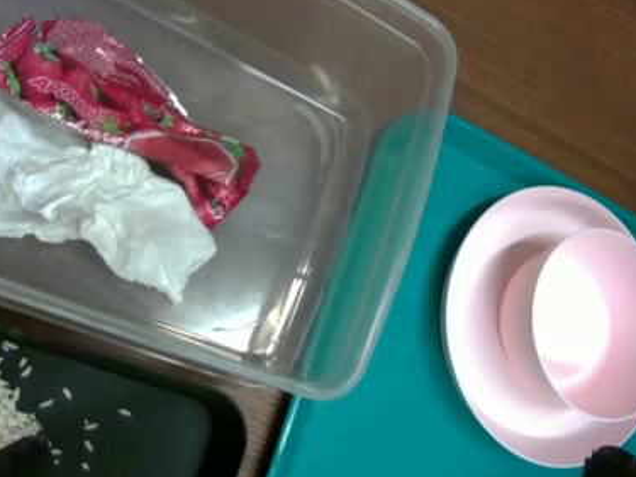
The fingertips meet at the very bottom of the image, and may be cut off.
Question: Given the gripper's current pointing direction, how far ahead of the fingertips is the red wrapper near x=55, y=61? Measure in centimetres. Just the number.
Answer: 19.8

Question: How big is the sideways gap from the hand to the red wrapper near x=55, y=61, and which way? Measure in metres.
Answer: left 0.123

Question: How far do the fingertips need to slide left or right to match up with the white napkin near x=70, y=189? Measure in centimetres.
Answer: left 11.7

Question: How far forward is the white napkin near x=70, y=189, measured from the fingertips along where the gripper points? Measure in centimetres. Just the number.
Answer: 17.6

